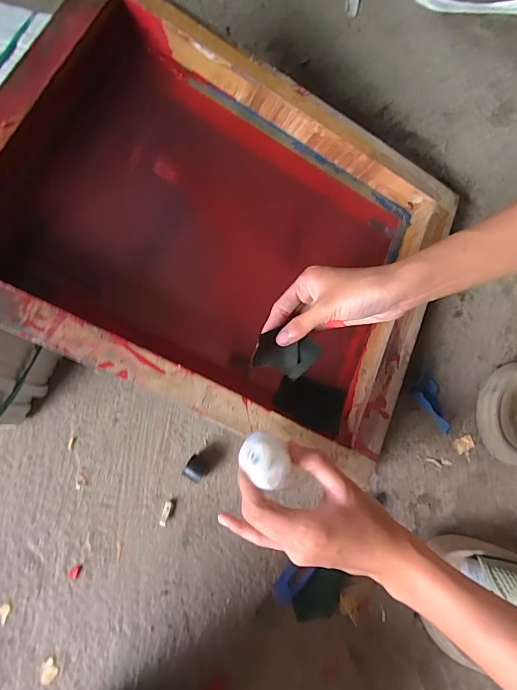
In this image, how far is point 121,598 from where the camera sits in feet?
1.35

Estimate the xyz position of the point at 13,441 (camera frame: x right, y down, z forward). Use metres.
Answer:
(-0.271, 0.105, 0.448)

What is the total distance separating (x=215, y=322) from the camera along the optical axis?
0.41 meters

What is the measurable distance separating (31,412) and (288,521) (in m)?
0.33

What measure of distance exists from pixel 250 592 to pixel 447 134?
60.2cm

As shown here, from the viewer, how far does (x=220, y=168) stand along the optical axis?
1.440 ft

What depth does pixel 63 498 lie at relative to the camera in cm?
43.5

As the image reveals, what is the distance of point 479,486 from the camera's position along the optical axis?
443 millimetres

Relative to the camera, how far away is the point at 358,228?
1.576ft

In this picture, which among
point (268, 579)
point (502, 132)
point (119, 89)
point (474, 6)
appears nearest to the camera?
point (119, 89)

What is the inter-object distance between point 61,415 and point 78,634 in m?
0.21

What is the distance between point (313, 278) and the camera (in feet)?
1.14

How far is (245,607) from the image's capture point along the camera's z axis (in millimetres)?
411

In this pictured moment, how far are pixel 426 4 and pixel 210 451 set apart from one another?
727 mm

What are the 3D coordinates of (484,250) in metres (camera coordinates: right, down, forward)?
(0.171, -0.073, 0.310)

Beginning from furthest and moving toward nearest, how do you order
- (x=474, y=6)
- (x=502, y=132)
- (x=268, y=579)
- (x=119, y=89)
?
(x=474, y=6), (x=502, y=132), (x=268, y=579), (x=119, y=89)

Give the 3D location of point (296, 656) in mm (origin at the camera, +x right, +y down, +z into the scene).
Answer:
(35, 292, 403)

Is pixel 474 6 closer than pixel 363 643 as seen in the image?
No

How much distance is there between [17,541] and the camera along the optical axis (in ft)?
1.40

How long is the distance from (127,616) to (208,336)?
28.4cm

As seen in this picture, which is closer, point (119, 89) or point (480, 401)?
point (119, 89)

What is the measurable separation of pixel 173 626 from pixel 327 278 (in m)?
0.36

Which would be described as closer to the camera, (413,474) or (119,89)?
(119,89)
